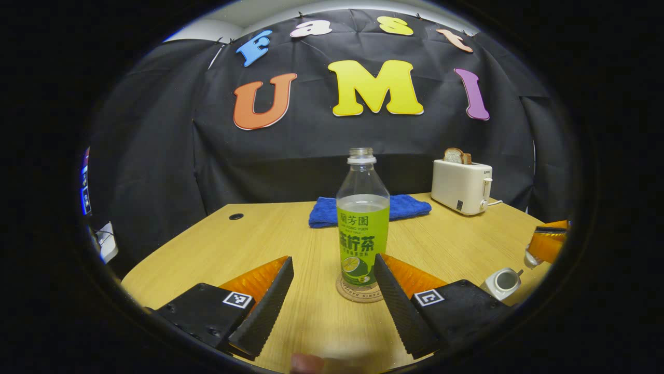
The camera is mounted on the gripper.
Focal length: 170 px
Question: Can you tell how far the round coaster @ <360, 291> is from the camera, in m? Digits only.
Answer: 0.175

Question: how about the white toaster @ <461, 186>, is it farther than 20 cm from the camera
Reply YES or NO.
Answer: YES

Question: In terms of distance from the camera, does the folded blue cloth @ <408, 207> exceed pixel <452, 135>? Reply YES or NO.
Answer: NO

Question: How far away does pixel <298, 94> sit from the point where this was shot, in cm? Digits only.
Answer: 50.9

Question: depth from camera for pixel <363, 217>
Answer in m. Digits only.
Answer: 0.153

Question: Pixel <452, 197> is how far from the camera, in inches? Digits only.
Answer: 14.9

